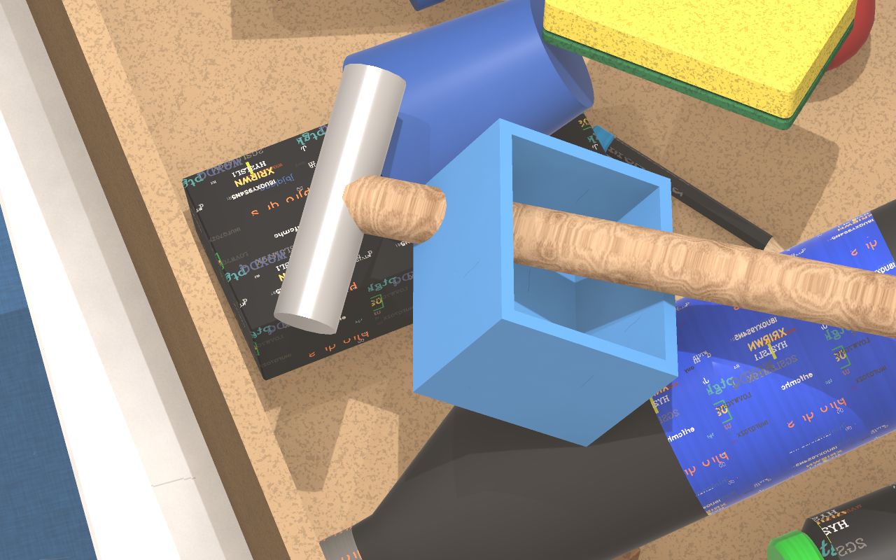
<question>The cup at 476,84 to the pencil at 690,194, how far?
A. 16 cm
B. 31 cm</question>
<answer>A</answer>
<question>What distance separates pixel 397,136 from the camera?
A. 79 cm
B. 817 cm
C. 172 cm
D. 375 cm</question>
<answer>C</answer>
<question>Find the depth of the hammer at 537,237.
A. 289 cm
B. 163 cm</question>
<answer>B</answer>
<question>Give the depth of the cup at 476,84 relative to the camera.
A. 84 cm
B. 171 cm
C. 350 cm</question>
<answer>B</answer>
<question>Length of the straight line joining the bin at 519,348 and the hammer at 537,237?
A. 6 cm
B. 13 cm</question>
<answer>A</answer>
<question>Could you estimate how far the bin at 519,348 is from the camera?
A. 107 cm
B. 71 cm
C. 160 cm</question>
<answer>C</answer>
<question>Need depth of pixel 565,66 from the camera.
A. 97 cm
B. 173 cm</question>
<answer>B</answer>
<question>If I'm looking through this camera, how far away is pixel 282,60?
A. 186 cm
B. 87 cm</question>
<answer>A</answer>
